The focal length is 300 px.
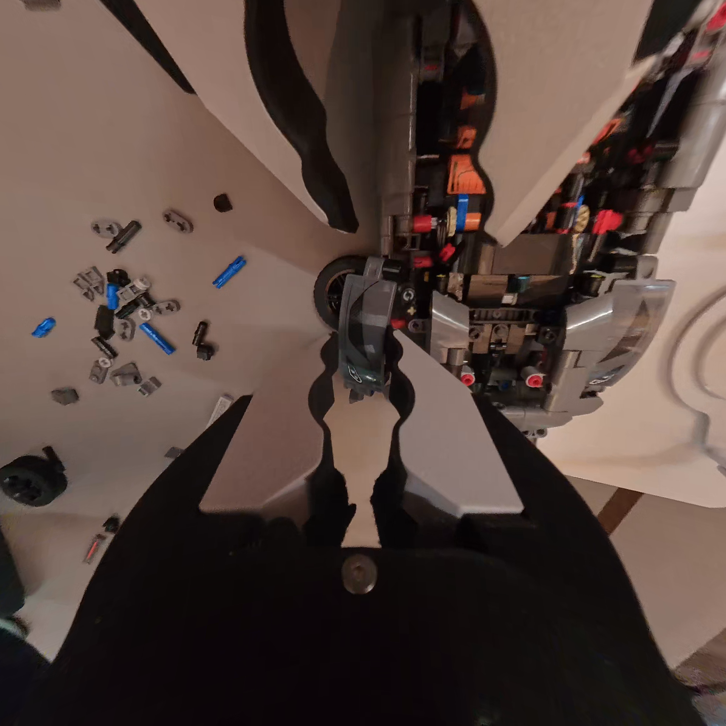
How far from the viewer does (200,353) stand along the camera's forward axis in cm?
19.2

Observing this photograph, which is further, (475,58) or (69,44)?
(69,44)

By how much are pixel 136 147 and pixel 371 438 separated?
21.5cm

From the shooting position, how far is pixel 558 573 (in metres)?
0.05

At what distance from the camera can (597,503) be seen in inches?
9.11

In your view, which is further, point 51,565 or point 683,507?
point 51,565

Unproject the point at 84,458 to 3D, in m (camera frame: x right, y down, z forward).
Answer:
(-0.222, 0.076, 0.243)

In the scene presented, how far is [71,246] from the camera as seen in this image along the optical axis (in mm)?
177

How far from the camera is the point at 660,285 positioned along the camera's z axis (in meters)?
0.12

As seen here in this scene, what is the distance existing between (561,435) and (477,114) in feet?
0.63

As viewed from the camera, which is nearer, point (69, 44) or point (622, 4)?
point (622, 4)

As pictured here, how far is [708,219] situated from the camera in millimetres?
150

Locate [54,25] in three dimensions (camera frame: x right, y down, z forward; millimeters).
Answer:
(-139, -152, 137)

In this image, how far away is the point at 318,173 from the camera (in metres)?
0.09

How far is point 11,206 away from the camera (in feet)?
0.56

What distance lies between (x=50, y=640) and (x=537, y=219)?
0.64 metres

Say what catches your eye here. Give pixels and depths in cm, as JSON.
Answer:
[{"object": "spare wheel", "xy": [33, 481], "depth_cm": 23.9}, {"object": "partly built lego car", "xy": [511, 314], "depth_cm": 14.5}, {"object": "black wheel", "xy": [328, 294], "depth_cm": 16.6}, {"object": "dark grey curved wheel-arch panel", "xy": [365, 334], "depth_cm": 13.8}]

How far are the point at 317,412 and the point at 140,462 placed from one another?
228 mm
